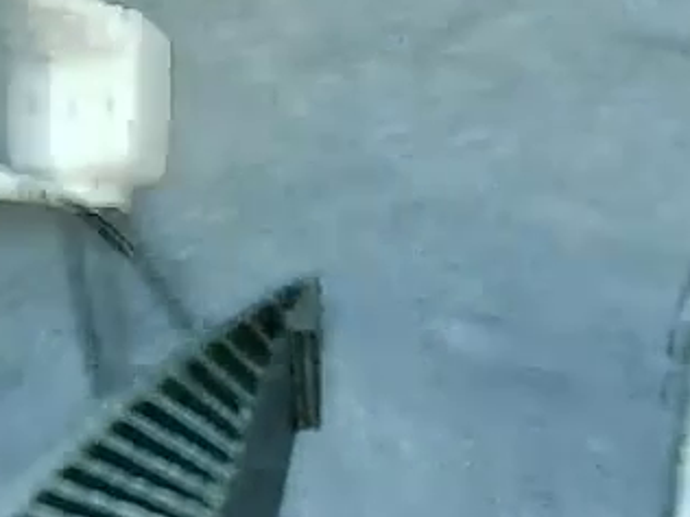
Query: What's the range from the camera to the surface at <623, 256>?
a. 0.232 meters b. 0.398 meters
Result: a.
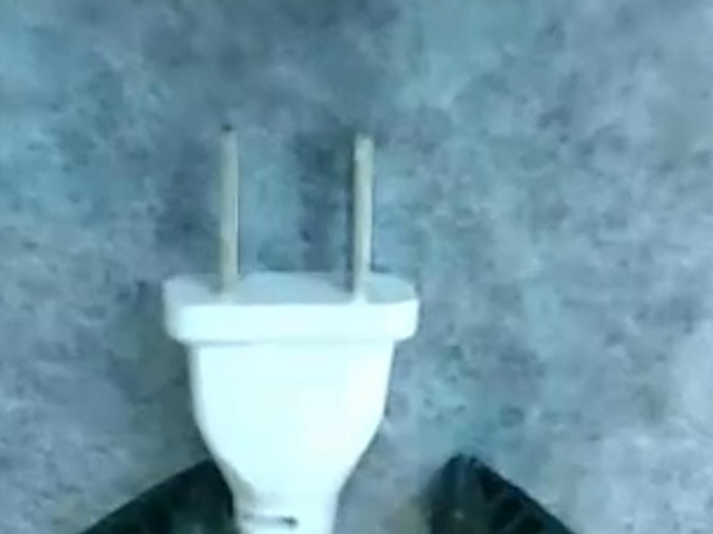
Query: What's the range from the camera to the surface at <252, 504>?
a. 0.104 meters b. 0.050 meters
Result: a.
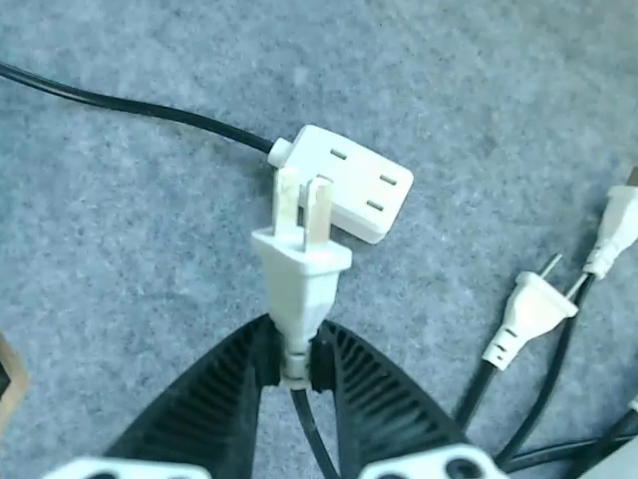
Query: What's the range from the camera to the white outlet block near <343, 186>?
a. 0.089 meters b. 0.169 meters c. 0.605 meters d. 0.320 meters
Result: b.
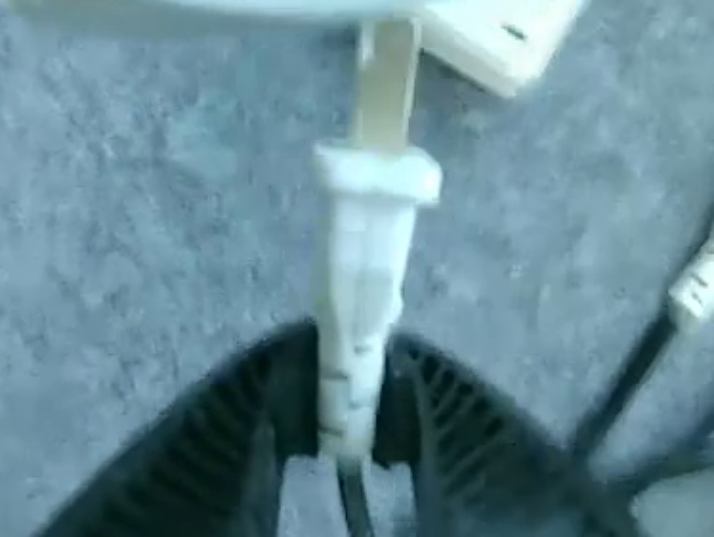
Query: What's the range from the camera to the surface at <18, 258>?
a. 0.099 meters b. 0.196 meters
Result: b.
